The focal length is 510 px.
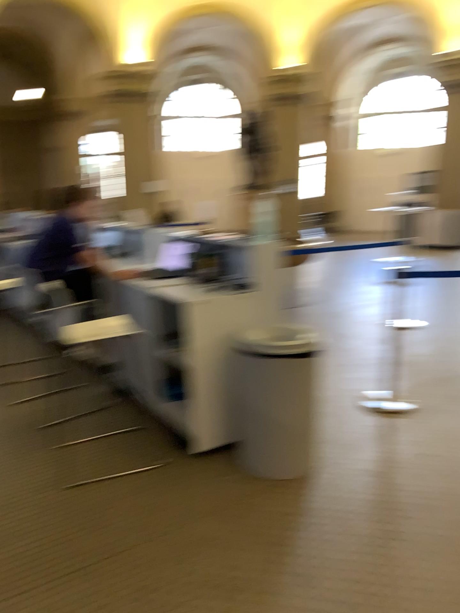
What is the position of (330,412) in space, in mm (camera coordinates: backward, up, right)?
(-3463, -724, 673)

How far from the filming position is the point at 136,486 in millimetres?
2588

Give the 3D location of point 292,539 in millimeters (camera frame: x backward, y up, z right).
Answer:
(-2197, -1004, 263)

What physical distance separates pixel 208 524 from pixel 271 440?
53cm

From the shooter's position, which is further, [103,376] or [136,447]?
[103,376]

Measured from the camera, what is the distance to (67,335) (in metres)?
2.58

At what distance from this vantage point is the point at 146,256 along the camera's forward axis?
4.32 meters

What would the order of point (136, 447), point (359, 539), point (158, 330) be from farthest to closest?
1. point (158, 330)
2. point (136, 447)
3. point (359, 539)

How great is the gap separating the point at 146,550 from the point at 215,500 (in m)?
0.45

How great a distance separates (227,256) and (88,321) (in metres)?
1.14

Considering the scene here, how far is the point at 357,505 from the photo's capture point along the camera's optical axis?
7.97 feet

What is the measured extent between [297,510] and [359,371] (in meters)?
1.96

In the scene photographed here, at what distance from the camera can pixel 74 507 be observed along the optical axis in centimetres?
241

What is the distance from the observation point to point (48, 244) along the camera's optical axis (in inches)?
127

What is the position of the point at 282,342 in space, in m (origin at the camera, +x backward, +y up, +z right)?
(-2.64, -0.19, 0.27)

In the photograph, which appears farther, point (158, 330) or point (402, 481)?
point (158, 330)

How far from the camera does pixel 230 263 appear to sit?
11.6 ft

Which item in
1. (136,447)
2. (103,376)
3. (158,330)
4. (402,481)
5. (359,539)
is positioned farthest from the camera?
(103,376)

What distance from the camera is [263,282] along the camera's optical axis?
3031mm

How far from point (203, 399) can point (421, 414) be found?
155cm

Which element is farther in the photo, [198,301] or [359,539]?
[198,301]

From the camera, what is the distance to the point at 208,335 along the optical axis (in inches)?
110

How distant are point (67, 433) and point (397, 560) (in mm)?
2017
